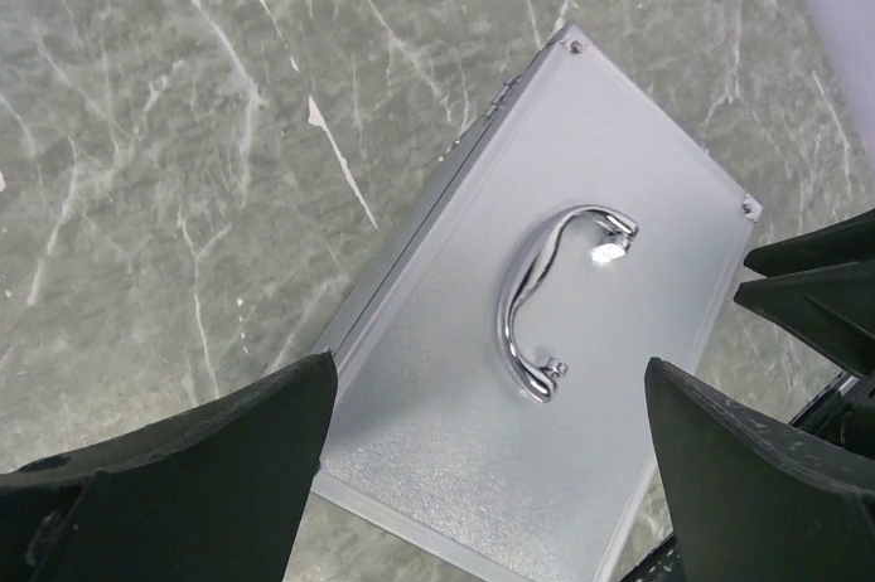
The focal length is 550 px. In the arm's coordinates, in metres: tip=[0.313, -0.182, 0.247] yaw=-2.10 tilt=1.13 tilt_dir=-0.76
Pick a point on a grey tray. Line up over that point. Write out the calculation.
Grey tray: at (498, 475)
Spot straight below the gripper: (409, 380)
Offset right in the picture ≈ 0.041 m
Offset up in the picture ≈ -0.039 m
Picture right, in the arm's axes = (cos(yaw), sin(yaw)) = (cos(-2.10), sin(-2.10)) = (-0.505, -0.863)
Picture up, in the arm's axes = (-sin(yaw), cos(yaw)) = (0.863, -0.505)
Move = offset right × picture right + offset up × picture up = 0.041 × (-0.505, -0.863) + (-0.039) × (0.863, -0.505) = (-0.054, -0.016) m
New position = tip + move = (0.313, -0.182) + (-0.054, -0.016) = (0.259, -0.198) m
Distance to move = √((-0.054)² + (-0.016)²) = 0.056 m
Lined up to begin with (within 0.02 m)? 0.056 ≥ 0.02, so no
